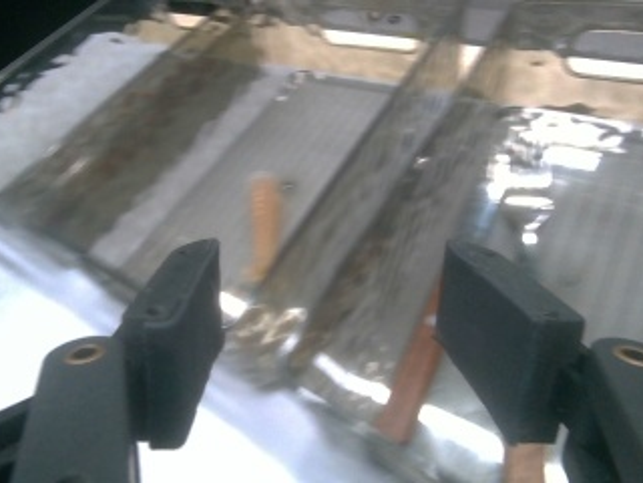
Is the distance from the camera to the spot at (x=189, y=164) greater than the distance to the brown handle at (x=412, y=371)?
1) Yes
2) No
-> 1
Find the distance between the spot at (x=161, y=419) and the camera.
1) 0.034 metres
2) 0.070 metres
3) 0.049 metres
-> 2
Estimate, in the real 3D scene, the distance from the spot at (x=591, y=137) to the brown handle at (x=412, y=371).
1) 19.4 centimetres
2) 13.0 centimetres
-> 1
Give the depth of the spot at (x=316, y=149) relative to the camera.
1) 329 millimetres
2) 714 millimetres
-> 1
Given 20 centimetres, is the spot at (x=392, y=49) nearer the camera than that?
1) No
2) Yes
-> 1
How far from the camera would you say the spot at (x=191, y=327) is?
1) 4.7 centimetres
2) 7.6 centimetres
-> 2
